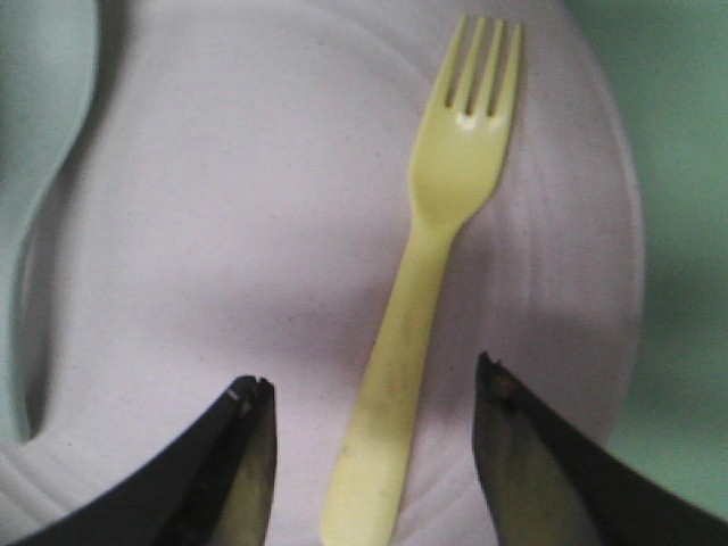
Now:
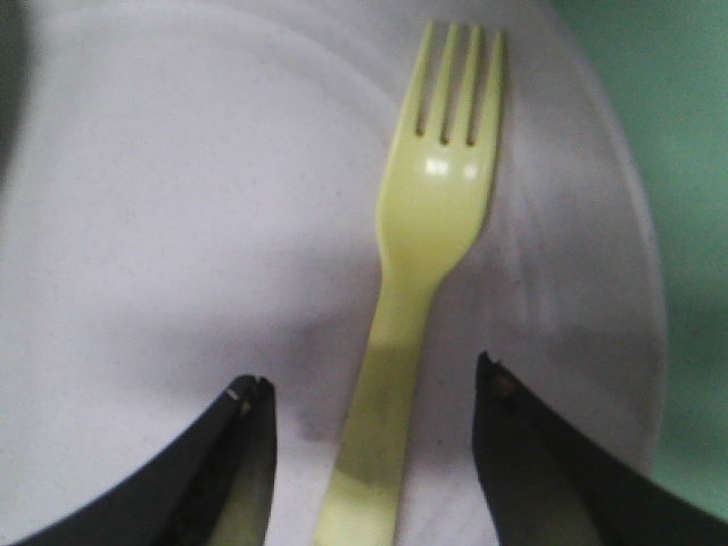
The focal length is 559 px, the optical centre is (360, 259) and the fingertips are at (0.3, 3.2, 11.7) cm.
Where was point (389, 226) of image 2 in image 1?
[420, 181]
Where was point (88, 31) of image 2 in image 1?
[178, 13]
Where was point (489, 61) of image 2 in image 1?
[509, 49]
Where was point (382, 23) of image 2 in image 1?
[422, 15]
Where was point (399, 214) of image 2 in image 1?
[427, 170]
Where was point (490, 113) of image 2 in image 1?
[508, 90]
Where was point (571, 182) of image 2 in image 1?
[573, 148]
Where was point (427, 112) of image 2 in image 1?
[455, 88]
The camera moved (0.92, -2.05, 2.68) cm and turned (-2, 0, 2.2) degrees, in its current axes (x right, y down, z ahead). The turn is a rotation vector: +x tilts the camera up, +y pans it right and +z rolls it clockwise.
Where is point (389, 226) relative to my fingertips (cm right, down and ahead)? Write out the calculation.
In image 1: (420, 181)
Lens distortion: small
Without the rotation = (420, 181) rotated by (2, 0, -2.2) degrees = (417, 159)
Disparity in y = 159 − 226 = -67 px
Pixels from centre = 159 − 259 = -100 px
Depth = (focal length × move down − pixels from centre × move ahead) ÷ disparity = (559 × (-2.05) − (-100) × 2.68) ÷ (-67) = (-1145.95 − (-268)) ÷ (-67) = -877.95 ÷ (-67) = 13.1 cm
Right of the camera = (x − centre x) × depth ÷ focal length = (389 − 360) × 13.1 ÷ 559 = 0.7 cm
Down from the camera = (y − centre y) × depth ÷ focal length = (226 − 259) × 13.1 ÷ 559 = -0.8 cm
From the fingertips = (right, down, depth) − fingertips = (0.7, -0.8, 13.1) − (0.3, 3.2, 11.7) = (0.4, -4.0, 1.4) cm
Would the fingertips close on that exact spot? no
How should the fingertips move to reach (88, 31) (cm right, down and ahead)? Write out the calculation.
In image 1: (178, 13)
Lens distortion: small
Without the rotation = (178, 13) rotated by (2, 0, -2.2) degrees = (165, -3)
Disparity in x = 165 − 88 = 77 px
Pixels from centre = 165 − 360 = -195 px
Depth = (focal length × move right − pixels from centre × move ahead) ÷ disparity = (559 × 0.92 − (-195) × 2.68) ÷ 77 = (514.28 − (-522.6)) ÷ 77 = 1036.88 ÷ 77 = 13.5 cm
Right of the camera = (x − centre x) × depth ÷ focal length = (88 − 360) × 13.5 ÷ 559 = -6.6 cm
Down from the camera = (y − centre y) × depth ÷ focal length = (31 − 259) × 13.5 ÷ 559 = -5.5 cm
From the fingertips = (right, down, depth) − fingertips = (-6.6, -5.5, 13.5) − (0.3, 3.2, 11.7) = (-6.9, -8.7, 1.8) cm
Would the fingertips close on that exact spot? no
